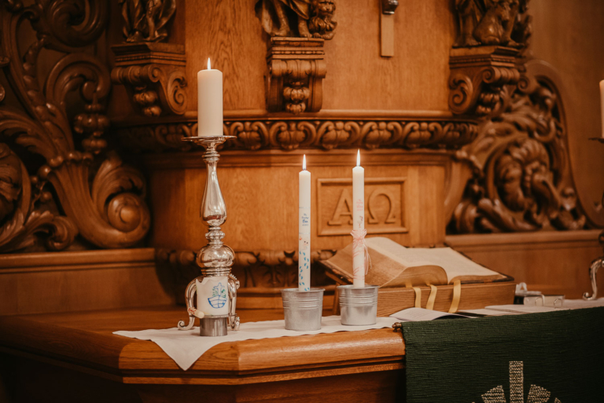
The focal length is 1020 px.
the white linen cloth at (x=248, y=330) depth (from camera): 2.48 m
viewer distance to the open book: 2.68 m
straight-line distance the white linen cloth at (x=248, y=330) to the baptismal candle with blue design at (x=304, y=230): 0.28 m
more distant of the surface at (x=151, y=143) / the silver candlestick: the surface at (x=151, y=143)
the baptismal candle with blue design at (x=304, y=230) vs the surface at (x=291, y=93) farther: the surface at (x=291, y=93)
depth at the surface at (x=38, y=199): 3.10 m
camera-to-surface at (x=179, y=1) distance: 2.99 m
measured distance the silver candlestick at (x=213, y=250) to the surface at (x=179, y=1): 0.94 m
